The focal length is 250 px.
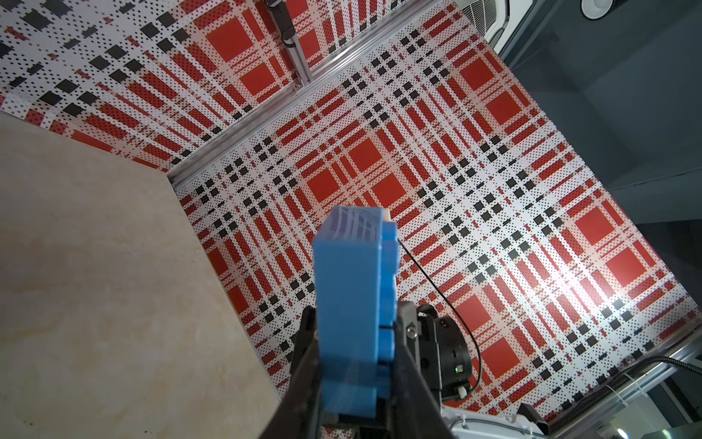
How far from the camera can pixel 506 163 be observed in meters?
0.649

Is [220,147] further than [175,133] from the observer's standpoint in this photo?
Yes

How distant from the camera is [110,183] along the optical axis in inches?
18.56

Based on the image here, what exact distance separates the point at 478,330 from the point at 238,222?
0.683 meters

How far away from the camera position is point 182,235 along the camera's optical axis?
57.0 centimetres

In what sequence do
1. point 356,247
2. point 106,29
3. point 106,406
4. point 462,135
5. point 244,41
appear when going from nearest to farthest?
1. point 356,247
2. point 106,406
3. point 106,29
4. point 244,41
5. point 462,135

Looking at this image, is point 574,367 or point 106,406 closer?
point 106,406

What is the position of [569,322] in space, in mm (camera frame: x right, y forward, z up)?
(518, 594, -239)

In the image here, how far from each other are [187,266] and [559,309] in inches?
34.28

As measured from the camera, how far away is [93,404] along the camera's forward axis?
0.920 feet

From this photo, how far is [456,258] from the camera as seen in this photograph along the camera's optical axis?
0.633 meters

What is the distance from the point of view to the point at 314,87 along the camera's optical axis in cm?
70.7

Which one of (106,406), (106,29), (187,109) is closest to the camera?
(106,406)

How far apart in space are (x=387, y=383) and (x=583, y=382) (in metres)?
0.786

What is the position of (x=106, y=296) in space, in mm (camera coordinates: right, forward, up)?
(-358, 355, -108)

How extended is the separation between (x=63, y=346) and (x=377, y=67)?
801 millimetres

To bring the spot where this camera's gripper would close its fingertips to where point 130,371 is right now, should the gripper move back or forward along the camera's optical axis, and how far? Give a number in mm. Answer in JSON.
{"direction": "forward", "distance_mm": 234}

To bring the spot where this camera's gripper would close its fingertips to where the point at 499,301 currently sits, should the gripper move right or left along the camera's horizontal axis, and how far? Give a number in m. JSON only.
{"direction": "right", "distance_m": 0.361}

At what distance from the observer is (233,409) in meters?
0.437

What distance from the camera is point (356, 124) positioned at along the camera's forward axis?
69.7 cm

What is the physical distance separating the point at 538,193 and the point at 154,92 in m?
0.914

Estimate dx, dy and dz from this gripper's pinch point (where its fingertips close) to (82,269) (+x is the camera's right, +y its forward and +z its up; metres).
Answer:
(-0.384, 0.251, -0.019)

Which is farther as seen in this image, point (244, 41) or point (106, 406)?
point (244, 41)

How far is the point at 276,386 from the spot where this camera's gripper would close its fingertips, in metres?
0.681

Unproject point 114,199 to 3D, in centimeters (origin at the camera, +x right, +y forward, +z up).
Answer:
(-45.0, 46.0, 3.1)

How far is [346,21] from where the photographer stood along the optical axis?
624 millimetres

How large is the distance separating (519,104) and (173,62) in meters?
0.821
